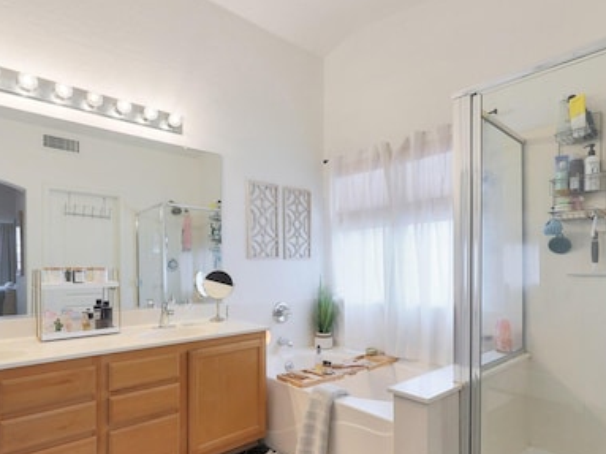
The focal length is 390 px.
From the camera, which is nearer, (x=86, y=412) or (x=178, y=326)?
(x=86, y=412)

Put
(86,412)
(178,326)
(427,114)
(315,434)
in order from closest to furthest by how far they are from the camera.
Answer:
(86,412), (315,434), (178,326), (427,114)

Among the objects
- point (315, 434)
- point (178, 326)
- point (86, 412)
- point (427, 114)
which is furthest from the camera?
point (427, 114)

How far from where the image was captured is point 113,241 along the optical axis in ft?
7.75

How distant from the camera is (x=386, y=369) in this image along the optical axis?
282 cm

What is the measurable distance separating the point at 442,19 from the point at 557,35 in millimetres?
804

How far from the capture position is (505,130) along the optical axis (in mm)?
2266

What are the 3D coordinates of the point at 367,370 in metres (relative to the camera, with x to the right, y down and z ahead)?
(0.47, 1.07, 2.74)

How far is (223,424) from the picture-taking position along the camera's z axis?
85.1 inches

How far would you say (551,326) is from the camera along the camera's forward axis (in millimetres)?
2270

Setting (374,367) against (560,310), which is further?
(374,367)

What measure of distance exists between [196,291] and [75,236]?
0.86m

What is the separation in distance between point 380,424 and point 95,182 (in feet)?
6.94

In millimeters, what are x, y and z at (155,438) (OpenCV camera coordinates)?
(-768, 1111, 1877)

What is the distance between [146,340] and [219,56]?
2170 mm

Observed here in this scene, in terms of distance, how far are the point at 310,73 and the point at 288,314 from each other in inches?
86.5

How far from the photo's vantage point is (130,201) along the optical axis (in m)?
2.48

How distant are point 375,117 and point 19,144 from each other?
249cm

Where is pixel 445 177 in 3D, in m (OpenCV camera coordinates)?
(0.99, -0.32, 2.77)

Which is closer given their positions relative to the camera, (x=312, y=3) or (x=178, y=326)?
(x=178, y=326)

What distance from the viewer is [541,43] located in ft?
8.25

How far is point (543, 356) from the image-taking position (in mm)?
2259

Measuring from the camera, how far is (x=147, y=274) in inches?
98.6
